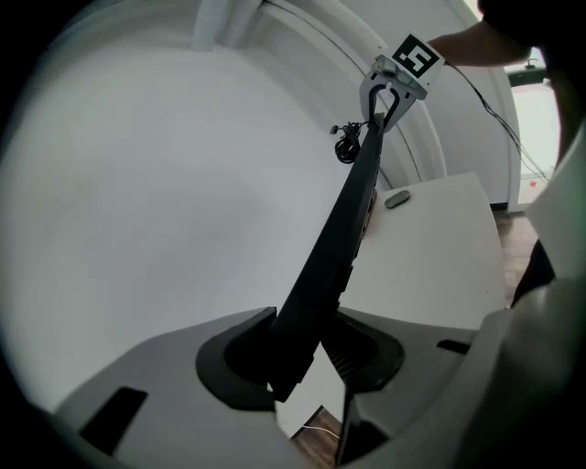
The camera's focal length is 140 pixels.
How much extra depth does the point at (274, 217) have over the point at (358, 289) (centimeters)?
Answer: 12.5 cm
Say the depth of the point at (329, 120). (Unit: centimeters)
Answer: 67.9 cm
Find the distance between the point at (176, 179) and the camera. (Unit: centimeters)
Answer: 32.8 cm
Checking: how far is the point at (182, 298) from my camera right now (centimeters)?
Answer: 33.2 cm
Camera-to-point at (181, 158) range (centimeters)?
Answer: 33.1 cm
How far does the point at (354, 270) lie from the point of view of this shot (centimeters)?
Answer: 43.0 cm
In three-dimensional space, how far apart are the point at (181, 158) and the point at (358, 289) (centimeters)?
Answer: 68.3 cm
